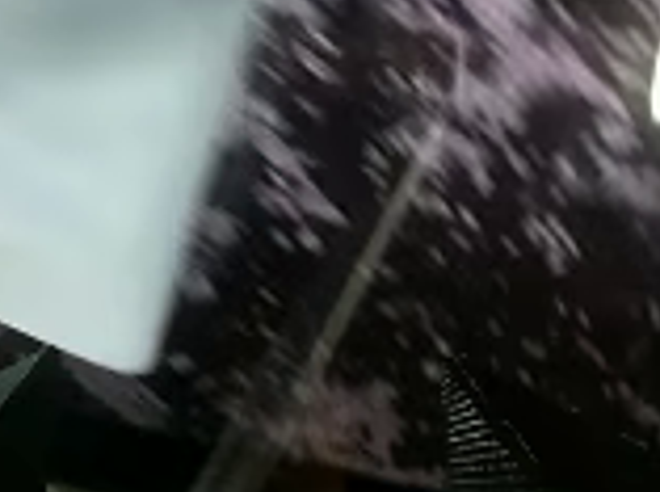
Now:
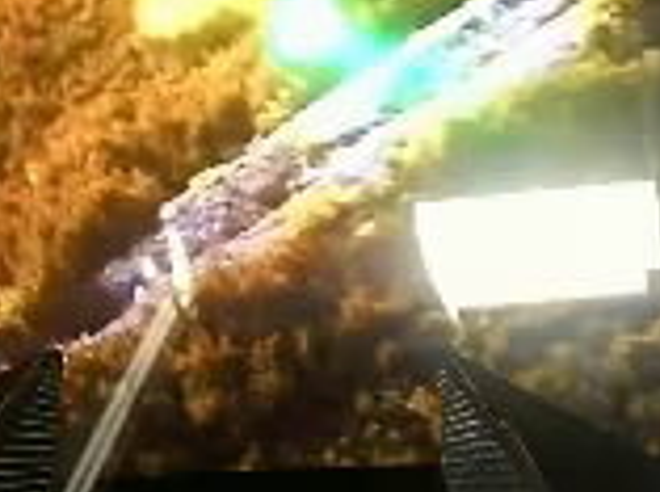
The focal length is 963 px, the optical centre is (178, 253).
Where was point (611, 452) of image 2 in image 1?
on the gripper
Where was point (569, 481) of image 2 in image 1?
on the gripper
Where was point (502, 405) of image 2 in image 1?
on the gripper
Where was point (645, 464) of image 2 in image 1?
on the gripper
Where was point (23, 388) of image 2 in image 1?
on the gripper
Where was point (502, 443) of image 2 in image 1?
on the gripper
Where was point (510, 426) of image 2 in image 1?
on the gripper
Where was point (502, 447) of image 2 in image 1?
on the gripper
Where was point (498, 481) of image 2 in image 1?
on the gripper
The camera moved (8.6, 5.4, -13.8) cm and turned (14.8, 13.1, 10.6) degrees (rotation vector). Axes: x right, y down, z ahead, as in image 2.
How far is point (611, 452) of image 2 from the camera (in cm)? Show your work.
In image 1: it moves with the camera, so can't triangulate
Depth by eye ≈ 13.0 cm
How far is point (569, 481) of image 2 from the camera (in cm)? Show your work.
In image 1: it moves with the camera, so can't triangulate
Depth by eye ≈ 13.2 cm
